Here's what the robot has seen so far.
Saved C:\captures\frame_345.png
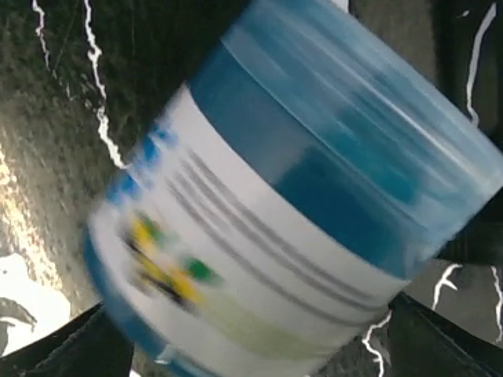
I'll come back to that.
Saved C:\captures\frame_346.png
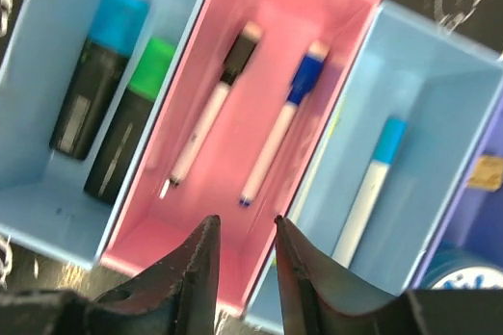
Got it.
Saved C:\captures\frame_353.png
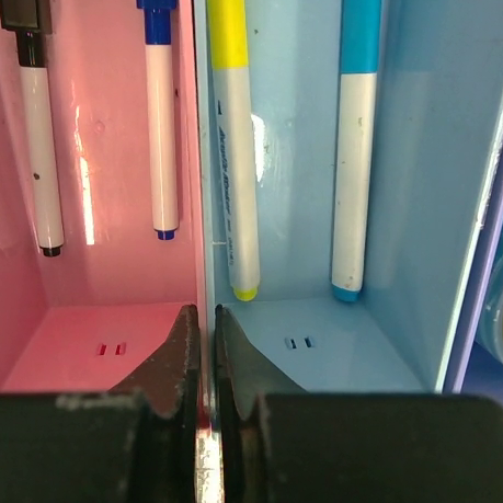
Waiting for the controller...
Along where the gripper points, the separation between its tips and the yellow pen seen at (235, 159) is 2 in.
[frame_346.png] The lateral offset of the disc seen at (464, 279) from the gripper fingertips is 4 in right.
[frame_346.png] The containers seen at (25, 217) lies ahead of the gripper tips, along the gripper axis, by 1 in.
